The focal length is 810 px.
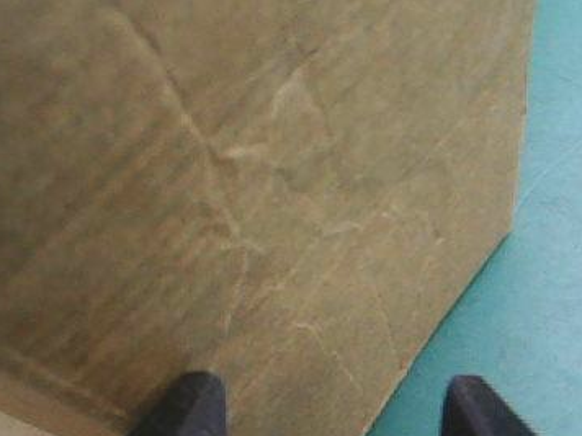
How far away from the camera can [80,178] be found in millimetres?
86

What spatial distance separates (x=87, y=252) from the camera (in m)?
0.092

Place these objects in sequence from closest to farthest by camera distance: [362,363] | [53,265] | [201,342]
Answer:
[53,265], [201,342], [362,363]

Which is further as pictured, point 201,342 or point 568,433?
point 568,433

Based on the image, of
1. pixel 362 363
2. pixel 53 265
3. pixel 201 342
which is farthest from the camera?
pixel 362 363

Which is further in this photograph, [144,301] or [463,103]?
[463,103]

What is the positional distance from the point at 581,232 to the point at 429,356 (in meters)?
0.057

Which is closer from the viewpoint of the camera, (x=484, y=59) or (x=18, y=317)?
(x=18, y=317)

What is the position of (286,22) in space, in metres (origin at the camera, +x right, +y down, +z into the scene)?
(0.000, -0.024, 0.097)

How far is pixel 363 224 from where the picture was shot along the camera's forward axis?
0.480 feet

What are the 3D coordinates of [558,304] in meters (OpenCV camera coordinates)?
(0.076, 0.025, 0.228)

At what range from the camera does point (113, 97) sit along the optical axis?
0.083 m

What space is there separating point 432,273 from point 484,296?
46mm

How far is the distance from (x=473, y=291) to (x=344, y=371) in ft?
0.228

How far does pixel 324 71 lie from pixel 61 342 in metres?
0.048

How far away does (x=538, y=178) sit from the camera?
0.791 feet

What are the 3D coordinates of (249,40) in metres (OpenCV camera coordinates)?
(-0.005, -0.021, 0.094)

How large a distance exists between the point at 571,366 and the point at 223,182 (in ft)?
0.501

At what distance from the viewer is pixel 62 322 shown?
0.313 feet

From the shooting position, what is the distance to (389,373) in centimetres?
21.1

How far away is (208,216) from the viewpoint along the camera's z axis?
10.6 cm

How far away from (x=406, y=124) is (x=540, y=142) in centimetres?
12.1

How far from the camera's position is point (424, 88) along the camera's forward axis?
135 mm
